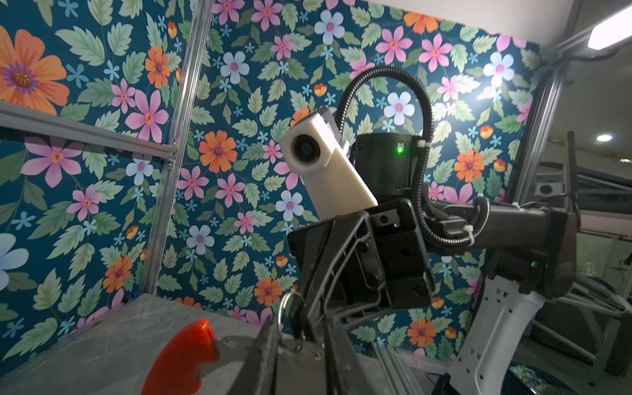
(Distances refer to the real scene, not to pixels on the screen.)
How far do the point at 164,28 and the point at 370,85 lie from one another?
53.9 cm

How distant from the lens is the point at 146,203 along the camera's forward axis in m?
0.611

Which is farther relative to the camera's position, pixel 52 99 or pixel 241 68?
pixel 241 68

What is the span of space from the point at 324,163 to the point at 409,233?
0.074 meters

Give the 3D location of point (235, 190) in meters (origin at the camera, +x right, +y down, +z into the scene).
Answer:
(-0.212, -0.024, 0.671)

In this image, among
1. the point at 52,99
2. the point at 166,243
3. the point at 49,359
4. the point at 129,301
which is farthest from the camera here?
the point at 166,243

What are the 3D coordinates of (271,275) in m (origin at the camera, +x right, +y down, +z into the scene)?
(-0.107, 0.223, 0.688)

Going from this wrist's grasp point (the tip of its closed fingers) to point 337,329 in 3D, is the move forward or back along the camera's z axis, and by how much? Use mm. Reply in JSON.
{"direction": "back", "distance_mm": 17}

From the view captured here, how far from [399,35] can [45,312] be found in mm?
1008

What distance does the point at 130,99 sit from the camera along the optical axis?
48.2cm

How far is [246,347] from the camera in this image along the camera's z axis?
102 millimetres

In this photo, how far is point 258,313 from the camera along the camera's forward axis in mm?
696

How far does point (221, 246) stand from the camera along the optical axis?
0.684 m

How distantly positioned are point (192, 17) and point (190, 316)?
0.769m

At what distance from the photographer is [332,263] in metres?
0.127

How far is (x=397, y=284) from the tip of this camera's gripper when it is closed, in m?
0.084

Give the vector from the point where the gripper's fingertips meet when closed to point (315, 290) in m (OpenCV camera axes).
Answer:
(0.005, -0.006, 0.019)

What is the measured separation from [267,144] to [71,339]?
0.600 m

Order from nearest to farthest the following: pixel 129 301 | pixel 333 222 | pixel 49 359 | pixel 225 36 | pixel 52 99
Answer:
pixel 333 222
pixel 52 99
pixel 49 359
pixel 129 301
pixel 225 36

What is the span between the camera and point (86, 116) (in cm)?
40.4

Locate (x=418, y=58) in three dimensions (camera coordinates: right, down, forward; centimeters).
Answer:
(32.0, -37.5, 62.6)

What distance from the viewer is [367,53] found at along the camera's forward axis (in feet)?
2.067

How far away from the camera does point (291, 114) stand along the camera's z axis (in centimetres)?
65.0

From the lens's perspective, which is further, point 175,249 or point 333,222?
point 175,249

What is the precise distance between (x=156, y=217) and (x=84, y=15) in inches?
17.65

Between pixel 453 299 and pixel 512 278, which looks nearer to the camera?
pixel 512 278

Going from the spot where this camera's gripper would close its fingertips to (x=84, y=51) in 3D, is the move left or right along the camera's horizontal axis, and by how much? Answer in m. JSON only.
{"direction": "left", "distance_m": 0.375}
